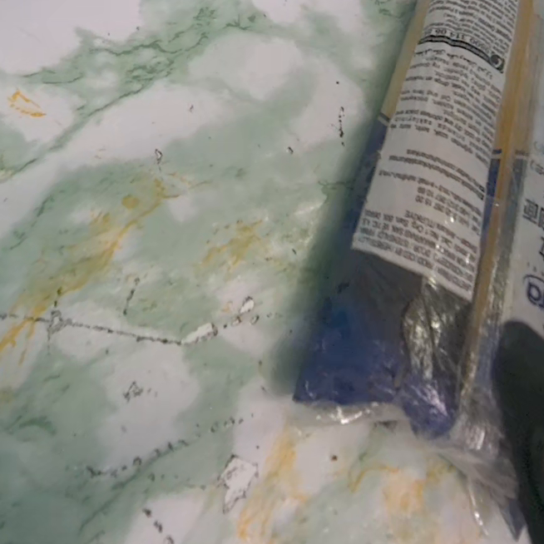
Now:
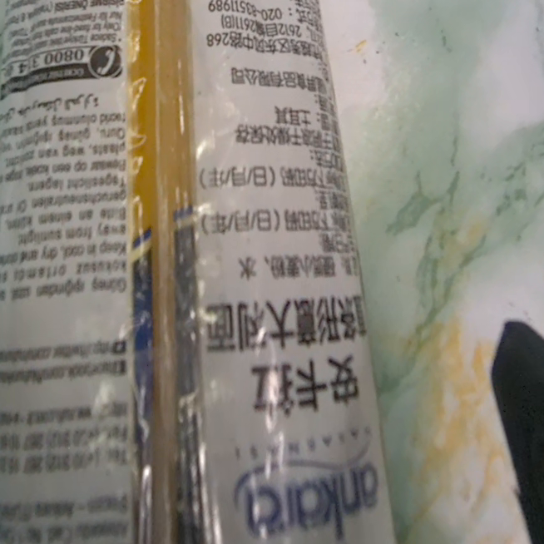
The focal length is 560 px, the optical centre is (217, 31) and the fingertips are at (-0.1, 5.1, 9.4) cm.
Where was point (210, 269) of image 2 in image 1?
[530, 184]
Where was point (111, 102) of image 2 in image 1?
[497, 82]
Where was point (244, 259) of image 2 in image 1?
out of view
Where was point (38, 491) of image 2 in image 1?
[438, 219]
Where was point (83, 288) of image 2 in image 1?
[471, 152]
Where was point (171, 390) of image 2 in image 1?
[502, 220]
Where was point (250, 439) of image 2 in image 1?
[535, 263]
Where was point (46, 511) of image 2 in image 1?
[442, 229]
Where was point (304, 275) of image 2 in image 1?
out of view
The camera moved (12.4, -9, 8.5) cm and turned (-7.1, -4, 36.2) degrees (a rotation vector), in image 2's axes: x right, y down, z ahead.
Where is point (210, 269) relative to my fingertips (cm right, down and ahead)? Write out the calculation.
In image 1: (530, 184)
Lens distortion: small
Without the rotation = (530, 184) rotated by (7.1, 4, -36.2) degrees = (590, -112)
Disparity in y = -112 - 269 = -381 px
Pixels from centre = -112 - 31 = -143 px
Depth = (focal length * move down - pixels from centre * move ahead) / disparity = (560 * (-9) - (-143) * 8.5) / (-381) = (-5040 - (-1215.5)) / (-381) = -3824.5 / (-381) = 10.0 cm
Right of the camera: about -0.1 cm
Down from the camera: about 4.0 cm
From the fingertips = (right, down, depth) - fingertips = (-0.1, 4.0, 10.0) - (-0.1, 5.1, 9.4) = (0.0, -1.1, 0.6) cm
Is that point where the fingertips would close? maybe
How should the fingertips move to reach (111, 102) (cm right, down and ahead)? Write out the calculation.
In image 1: (497, 82)
Lens distortion: small
Without the rotation = (497, 82) rotated by (7.1, 4, -36.2) degrees = (503, -179)
Disparity in x = 503 - 111 = 392 px
Pixels from centre = 503 - 217 = 286 px
Depth = (focal length * move right - pixels from centre * move ahead) / disparity = (560 * 12.4 - 286 * 8.5) / 392 = (6944 - 2431) / 392 = 4513 / 392 = 11.5 cm
Right of the camera = (x - centre x) * depth / focal length = (111 - 217) * 11.5 / 560 = -2.2 cm
Down from the camera = (y - centre y) * depth / focal length = (102 - 31) * 11.5 / 560 = 1.5 cm
From the fingertips = (right, down, depth) - fingertips = (-2.2, 1.5, 11.5) - (-0.1, 5.1, 9.4) = (-2.1, -3.6, 2.1) cm
Is that point where the fingertips would close? no
